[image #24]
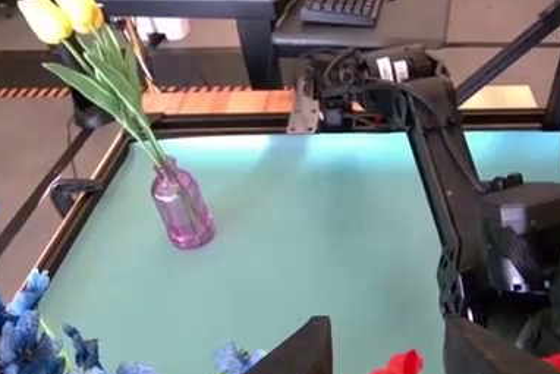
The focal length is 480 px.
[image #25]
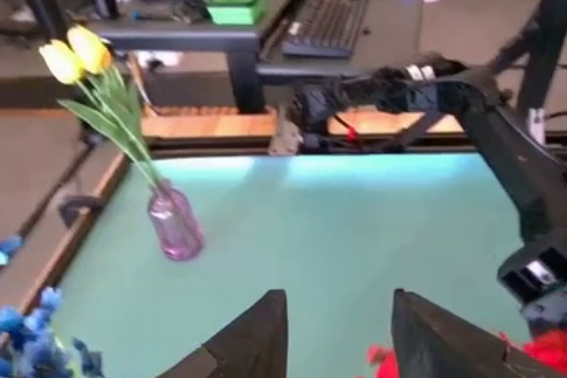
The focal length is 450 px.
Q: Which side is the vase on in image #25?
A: left
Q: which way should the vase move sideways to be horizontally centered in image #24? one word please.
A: right
